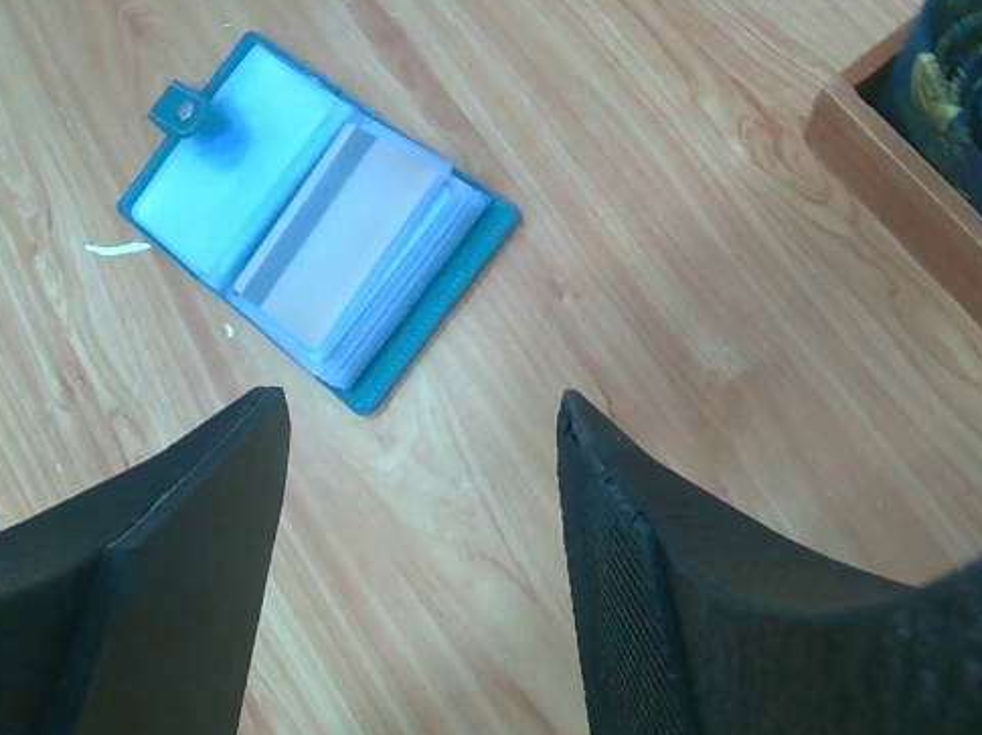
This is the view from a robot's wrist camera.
<question>Sideways adjustment for the card holder @ (x=308, y=211)?</question>
<answer>Left: 2.1 inches</answer>
